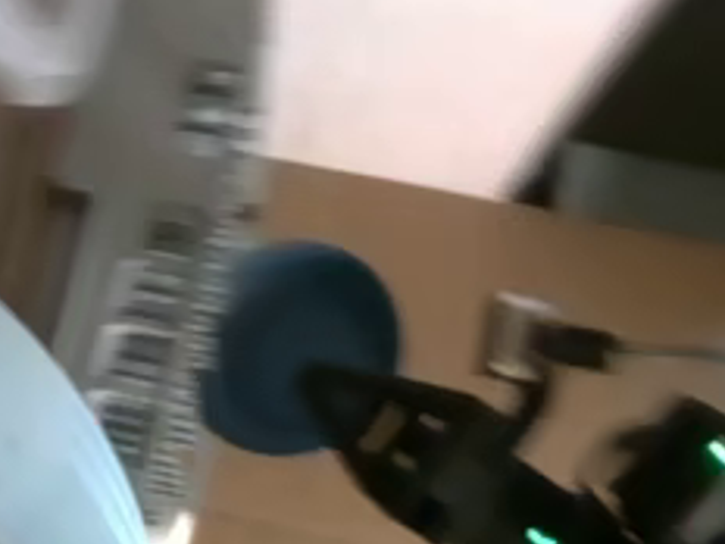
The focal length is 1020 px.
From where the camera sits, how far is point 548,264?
1210 mm

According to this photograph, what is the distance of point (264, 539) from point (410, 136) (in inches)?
17.83

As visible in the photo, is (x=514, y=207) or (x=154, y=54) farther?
(x=514, y=207)

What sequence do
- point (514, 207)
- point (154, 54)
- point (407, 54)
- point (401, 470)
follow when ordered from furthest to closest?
1. point (514, 207)
2. point (407, 54)
3. point (154, 54)
4. point (401, 470)

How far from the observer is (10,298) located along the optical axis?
21.55 inches

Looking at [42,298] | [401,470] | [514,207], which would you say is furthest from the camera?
[514,207]

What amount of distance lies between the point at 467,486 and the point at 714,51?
548 mm

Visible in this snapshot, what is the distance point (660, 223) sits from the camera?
120.4cm

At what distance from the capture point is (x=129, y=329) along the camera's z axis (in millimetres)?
561

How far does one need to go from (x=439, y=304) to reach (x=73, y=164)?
25.77 inches

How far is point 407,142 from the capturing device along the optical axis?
1.072 meters

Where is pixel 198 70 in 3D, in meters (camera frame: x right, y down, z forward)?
(-0.101, -0.121, 0.624)

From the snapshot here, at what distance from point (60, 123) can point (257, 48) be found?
0.131 m

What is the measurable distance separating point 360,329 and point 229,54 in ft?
1.201

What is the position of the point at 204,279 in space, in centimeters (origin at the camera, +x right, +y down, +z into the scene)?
(-9.3, 0.4, 59.3)

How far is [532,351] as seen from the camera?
1.682 ft

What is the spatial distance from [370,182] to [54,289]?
669 millimetres

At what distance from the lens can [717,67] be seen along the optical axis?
92.6 centimetres

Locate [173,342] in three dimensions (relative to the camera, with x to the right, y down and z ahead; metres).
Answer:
(-0.106, 0.039, 0.564)

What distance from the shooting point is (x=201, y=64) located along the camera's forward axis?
626mm

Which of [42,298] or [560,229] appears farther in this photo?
[560,229]

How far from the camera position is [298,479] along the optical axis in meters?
1.124

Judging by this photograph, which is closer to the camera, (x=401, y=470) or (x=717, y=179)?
(x=401, y=470)
